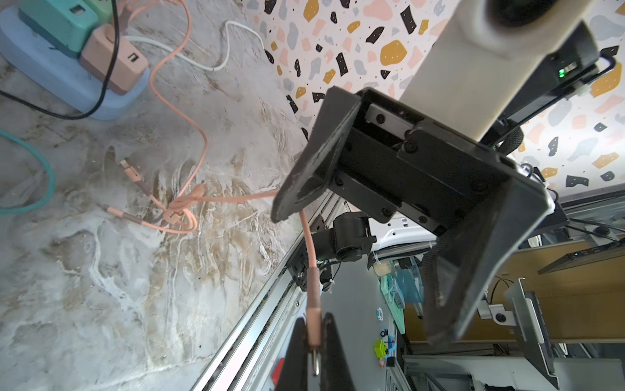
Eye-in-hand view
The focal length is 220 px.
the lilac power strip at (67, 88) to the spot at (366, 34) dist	63.6 cm
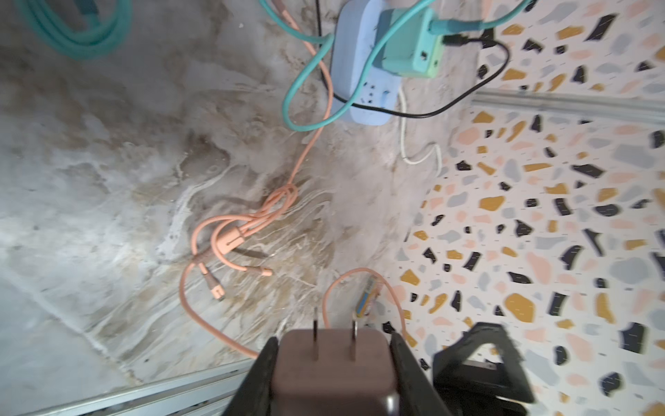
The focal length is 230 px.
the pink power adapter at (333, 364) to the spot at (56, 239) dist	15.8 cm
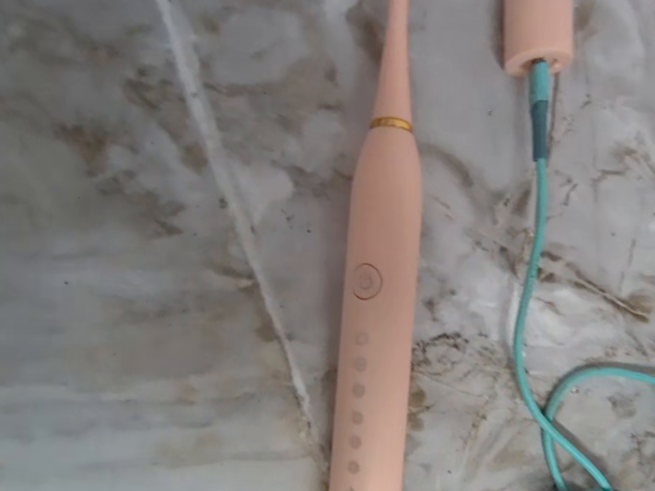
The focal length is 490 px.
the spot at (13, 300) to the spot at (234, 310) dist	5.6 cm
